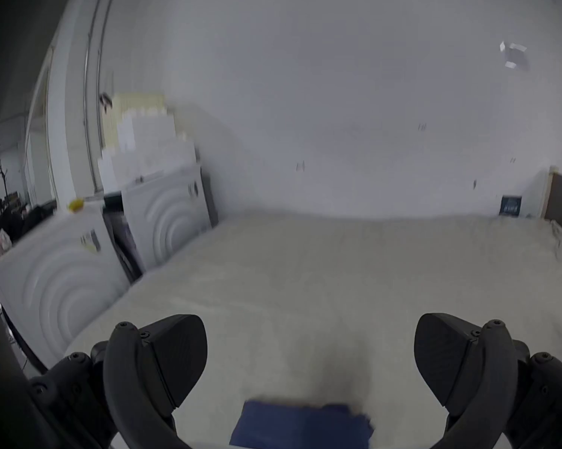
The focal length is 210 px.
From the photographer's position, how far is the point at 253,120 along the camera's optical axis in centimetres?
110.3

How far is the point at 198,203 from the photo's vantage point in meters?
1.217

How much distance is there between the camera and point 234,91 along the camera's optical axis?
1.063 metres

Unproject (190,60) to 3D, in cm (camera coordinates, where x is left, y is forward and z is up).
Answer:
(64.9, 105.8, 106.6)

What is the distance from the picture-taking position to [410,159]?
0.894 meters

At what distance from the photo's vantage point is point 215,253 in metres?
0.858

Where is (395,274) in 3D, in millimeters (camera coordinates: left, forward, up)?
(-355, 593, -163)

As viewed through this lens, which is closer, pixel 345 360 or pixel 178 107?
pixel 345 360

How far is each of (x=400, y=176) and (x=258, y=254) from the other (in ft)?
2.592

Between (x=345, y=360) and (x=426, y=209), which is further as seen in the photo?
(x=426, y=209)

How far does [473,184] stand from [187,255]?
147.3 cm

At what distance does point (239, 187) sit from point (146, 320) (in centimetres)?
95.1

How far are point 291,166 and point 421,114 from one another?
0.740 metres

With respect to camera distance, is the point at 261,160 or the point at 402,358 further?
the point at 261,160

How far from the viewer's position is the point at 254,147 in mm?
1168

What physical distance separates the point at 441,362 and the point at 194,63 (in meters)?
1.626

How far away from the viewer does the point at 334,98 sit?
908 mm

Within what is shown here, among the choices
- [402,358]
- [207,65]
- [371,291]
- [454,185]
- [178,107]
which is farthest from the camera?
[178,107]

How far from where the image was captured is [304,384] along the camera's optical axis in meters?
0.343

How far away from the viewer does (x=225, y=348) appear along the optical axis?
0.443 metres

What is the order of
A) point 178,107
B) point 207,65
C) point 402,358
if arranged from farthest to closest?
point 178,107
point 207,65
point 402,358

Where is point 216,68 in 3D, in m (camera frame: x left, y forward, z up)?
(0.430, 1.034, 0.934)

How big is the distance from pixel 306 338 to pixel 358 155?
34.85 inches
